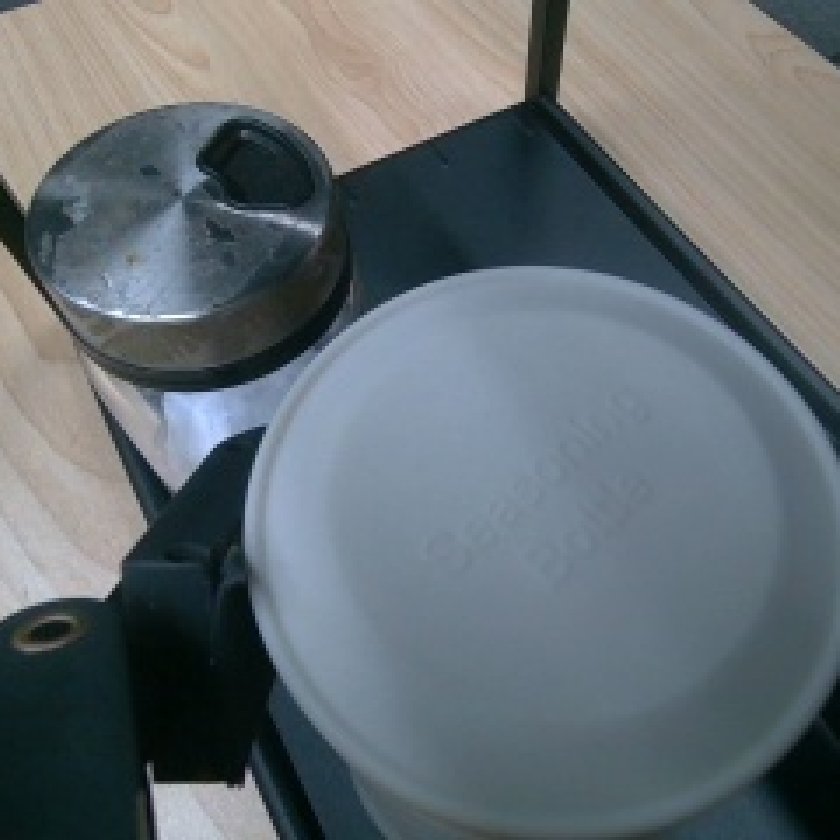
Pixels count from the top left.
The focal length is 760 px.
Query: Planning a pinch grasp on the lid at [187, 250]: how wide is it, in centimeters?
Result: Approximately 4.9 centimeters.
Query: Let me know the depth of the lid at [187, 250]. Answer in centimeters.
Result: Maybe 12.7 centimeters.
